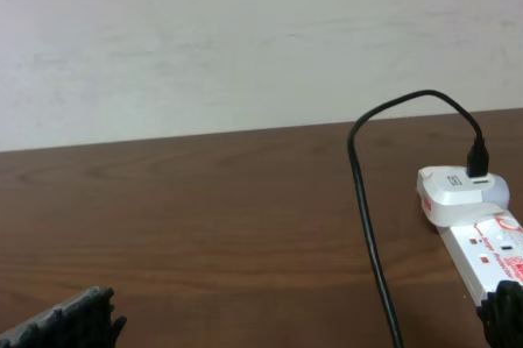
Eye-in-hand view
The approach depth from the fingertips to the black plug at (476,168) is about 23.7 centimetres.
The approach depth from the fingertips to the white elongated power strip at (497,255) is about 17.1 centimetres.
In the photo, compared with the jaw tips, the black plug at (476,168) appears higher.
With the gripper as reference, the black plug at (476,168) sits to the right.
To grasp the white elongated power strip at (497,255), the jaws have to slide right.
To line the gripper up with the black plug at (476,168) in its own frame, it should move 16.2 centimetres to the right and 5.4 centimetres down.
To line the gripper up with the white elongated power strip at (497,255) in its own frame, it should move 15.9 centimetres to the right and 10.0 centimetres down.
